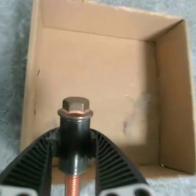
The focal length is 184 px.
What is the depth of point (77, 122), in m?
0.106
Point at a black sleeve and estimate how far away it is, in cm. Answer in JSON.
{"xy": [73, 149], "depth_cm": 10.9}
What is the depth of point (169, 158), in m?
0.196
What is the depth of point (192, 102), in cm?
17.3
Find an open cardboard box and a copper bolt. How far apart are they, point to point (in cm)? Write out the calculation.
Open cardboard box: at (40, 81), depth ≈ 19.7 cm
Copper bolt: at (75, 107), depth ≈ 10.7 cm
Gap in the image plane ≈ 4.8 cm
Depth gap = 19.7 - 10.7 = 9.0 cm
Straight-line distance = sqrt(gap in the image plane^2 + depth gap^2) = sqrt(4.8^2 + 9.0^2) = 10.2 cm
